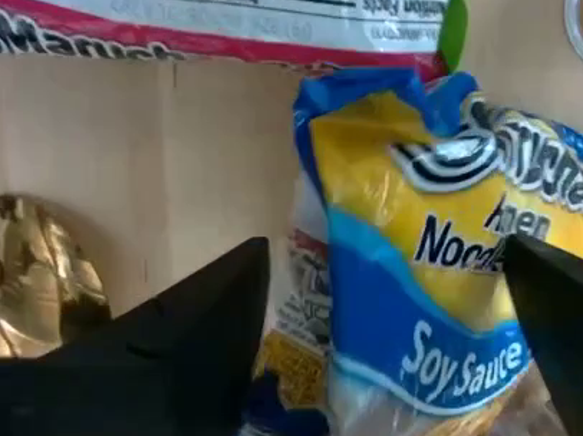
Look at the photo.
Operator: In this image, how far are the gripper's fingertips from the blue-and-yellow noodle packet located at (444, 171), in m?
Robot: 0.029 meters
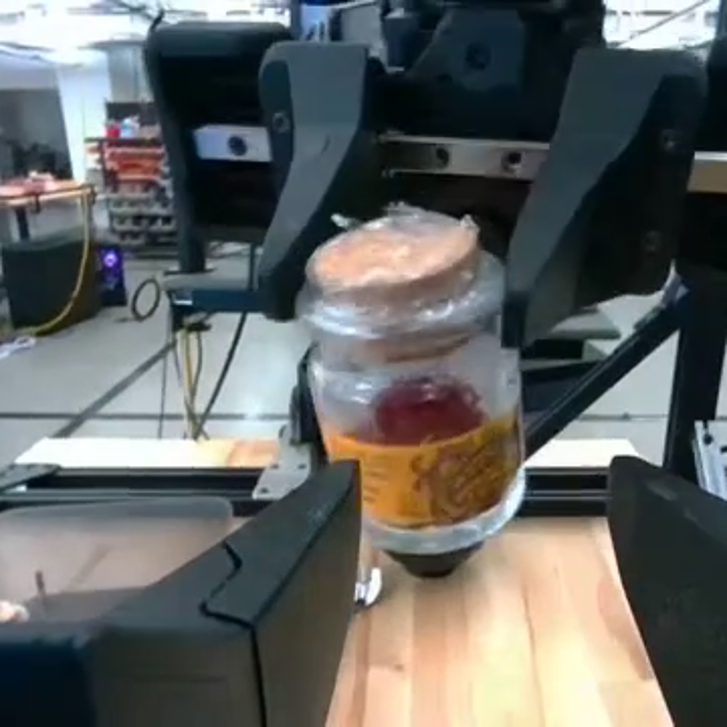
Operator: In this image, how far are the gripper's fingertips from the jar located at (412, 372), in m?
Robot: 0.022 meters
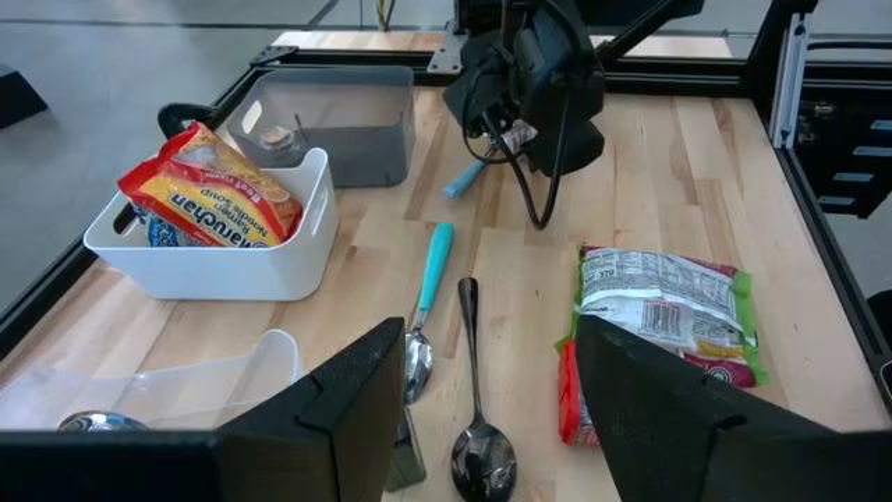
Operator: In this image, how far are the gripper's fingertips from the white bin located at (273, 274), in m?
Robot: 0.323 meters
